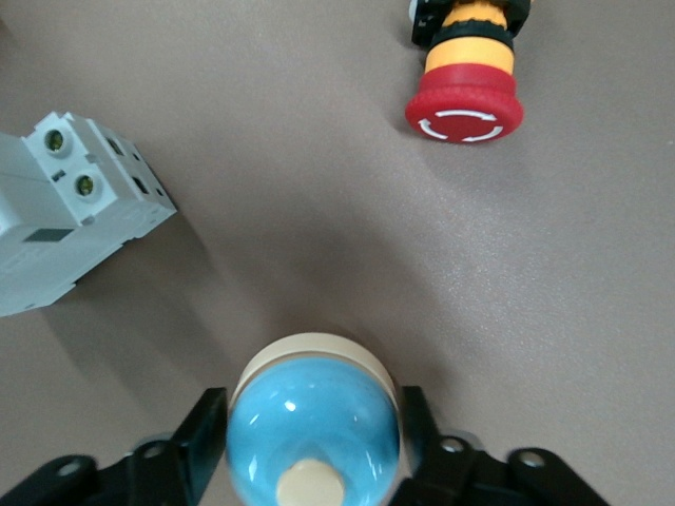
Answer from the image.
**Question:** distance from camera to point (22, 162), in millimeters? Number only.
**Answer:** 124

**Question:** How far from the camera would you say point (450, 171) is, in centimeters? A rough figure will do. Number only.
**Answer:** 16

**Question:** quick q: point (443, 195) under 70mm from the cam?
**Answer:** No

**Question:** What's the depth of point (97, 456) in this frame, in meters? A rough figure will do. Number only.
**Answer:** 0.18

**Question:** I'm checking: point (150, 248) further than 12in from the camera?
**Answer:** No

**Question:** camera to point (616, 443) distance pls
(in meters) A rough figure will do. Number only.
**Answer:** 0.16

